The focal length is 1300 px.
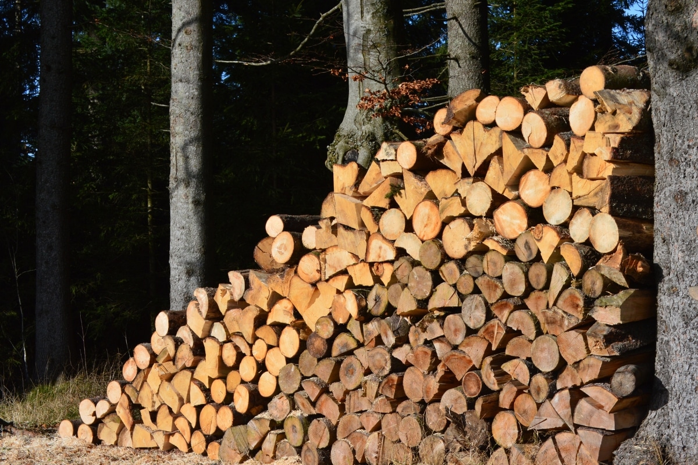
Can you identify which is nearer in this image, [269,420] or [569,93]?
[569,93]

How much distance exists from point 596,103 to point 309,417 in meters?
3.40

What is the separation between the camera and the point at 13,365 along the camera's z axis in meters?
21.0

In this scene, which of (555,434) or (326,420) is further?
(326,420)

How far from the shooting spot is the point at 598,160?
6.53 meters

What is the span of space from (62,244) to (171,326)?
7993 mm

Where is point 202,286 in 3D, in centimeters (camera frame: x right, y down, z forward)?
(-148, 54, 1305)

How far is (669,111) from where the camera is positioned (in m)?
6.52

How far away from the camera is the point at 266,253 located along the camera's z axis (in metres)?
9.75

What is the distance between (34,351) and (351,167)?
592 inches

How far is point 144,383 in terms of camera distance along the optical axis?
10.7 meters

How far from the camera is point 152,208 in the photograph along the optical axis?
888 inches

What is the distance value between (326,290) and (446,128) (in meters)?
1.63

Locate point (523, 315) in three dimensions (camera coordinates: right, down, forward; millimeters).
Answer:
(934, 446, 6941)

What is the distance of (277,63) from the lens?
16.5m

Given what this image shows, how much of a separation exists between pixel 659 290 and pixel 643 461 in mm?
879

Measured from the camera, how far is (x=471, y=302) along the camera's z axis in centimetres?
739

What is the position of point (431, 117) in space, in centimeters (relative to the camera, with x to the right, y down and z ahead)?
(121, -170, 1914)

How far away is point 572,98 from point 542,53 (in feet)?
56.8

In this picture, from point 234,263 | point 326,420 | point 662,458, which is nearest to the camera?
point 662,458

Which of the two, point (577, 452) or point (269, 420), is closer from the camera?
point (577, 452)

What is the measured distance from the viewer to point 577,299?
648cm

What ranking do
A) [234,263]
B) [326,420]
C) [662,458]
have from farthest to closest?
[234,263] → [326,420] → [662,458]
